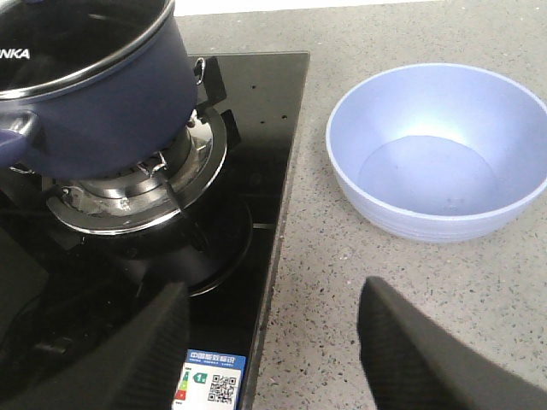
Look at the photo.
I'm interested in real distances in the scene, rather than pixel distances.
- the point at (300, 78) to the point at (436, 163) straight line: 0.182m
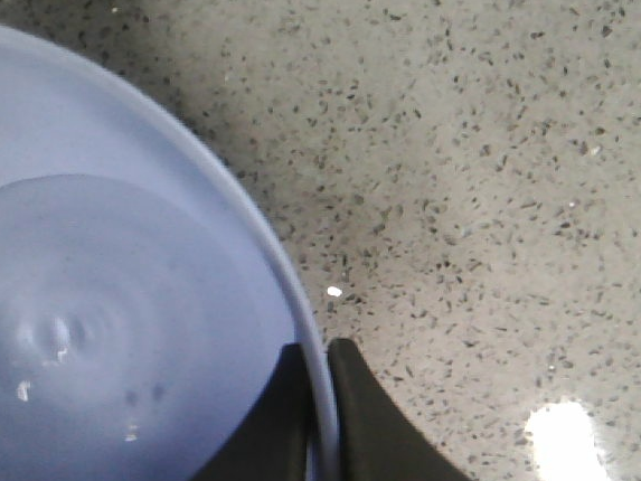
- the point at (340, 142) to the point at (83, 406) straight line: 0.107m
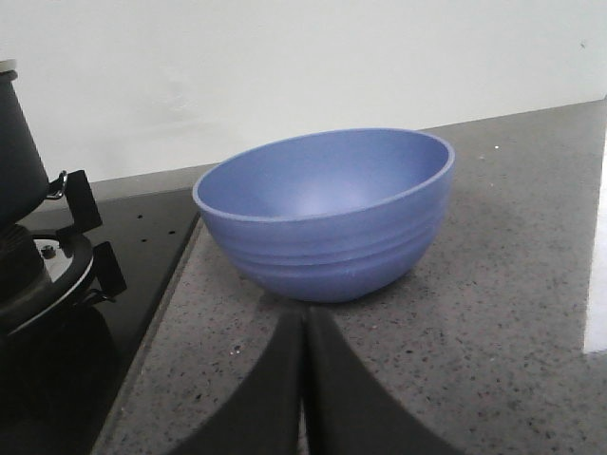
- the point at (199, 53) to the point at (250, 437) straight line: 0.543m
